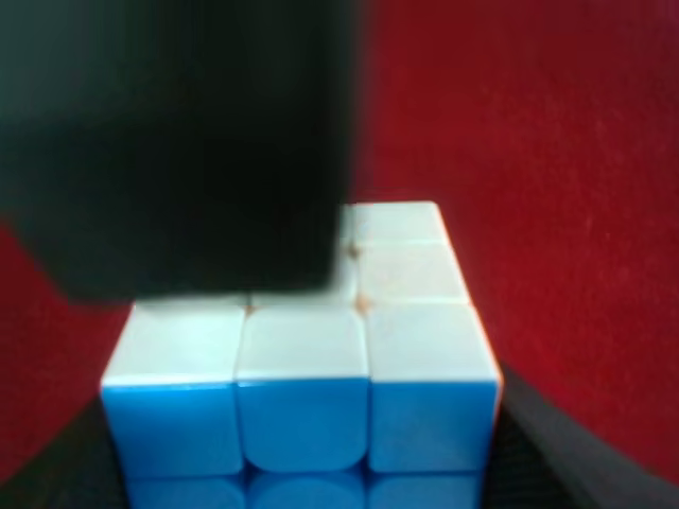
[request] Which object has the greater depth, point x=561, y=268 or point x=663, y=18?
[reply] point x=663, y=18
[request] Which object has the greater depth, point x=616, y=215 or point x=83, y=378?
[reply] point x=616, y=215
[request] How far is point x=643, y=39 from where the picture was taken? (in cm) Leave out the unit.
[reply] 45.2
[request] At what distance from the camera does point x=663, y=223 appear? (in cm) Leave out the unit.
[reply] 41.7
